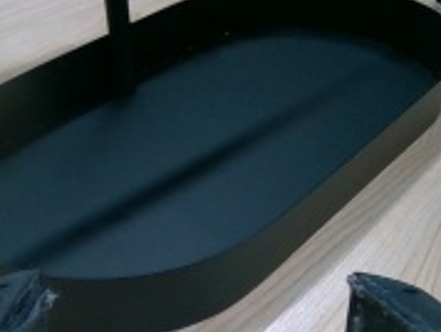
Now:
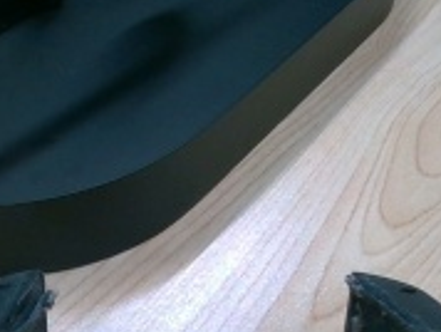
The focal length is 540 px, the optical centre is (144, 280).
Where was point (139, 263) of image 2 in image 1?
out of view
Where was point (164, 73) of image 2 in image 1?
[229, 160]
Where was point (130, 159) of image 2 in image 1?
[197, 239]
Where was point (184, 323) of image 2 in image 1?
out of view
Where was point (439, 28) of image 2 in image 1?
out of view
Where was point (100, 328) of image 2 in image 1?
out of view
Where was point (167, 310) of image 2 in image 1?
out of view
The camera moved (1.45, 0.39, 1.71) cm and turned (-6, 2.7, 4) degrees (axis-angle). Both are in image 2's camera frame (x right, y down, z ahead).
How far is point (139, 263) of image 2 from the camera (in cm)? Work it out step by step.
Match in image 1: out of view, so can't triangulate
Depth ~ 16.8 cm
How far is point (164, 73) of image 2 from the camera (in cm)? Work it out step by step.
Match in image 1: (229, 160)
Lens distortion: small
With the camera's turn undone = (229, 160) rotated by (6, -2.7, -4) degrees = (194, 95)
Disparity in x = 194 - 164 = 30 px
Pixels from centre = 194 - 144 = 50 px
Depth = (focal length * move right - pixels from centre * move ahead) / disparity = (540 * 1.45 - 50 * 1.71) / 30 = (783 - 85.5) / 30 = 697.5 / 30 = 23.2 cm
